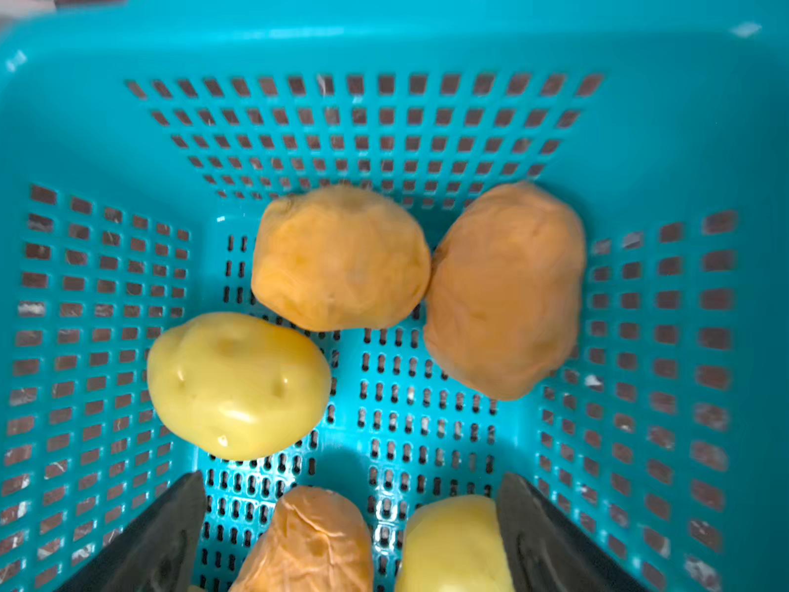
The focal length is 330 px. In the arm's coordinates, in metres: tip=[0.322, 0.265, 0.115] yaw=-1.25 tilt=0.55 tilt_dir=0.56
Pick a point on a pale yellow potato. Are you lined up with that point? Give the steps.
Pale yellow potato: at (453, 549)
Spot straight below the gripper: (376, 405)
Gap right in the image ≈ 0.036 m
Gap up in the image ≈ -0.046 m
Image right, in the arm's axes = (cos(yaw), sin(yaw)) = (cos(-1.25), sin(-1.25)) = (0.315, -0.949)
Image up, in the arm's axes = (-sin(yaw), cos(yaw)) = (0.949, 0.315)
Move = gap right × image right + gap up × image up = 0.036 × (0.315, -0.949) + (-0.046) × (0.949, 0.315) = (-0.032, -0.049) m
Target = tip + move = (0.322, 0.265) + (-0.032, -0.049) = (0.290, 0.216) m
Length of the move = √((-0.032)² + (-0.049)²) = 0.059 m
Lined up (within 0.02 m)? 0.059 ≥ 0.02, so no
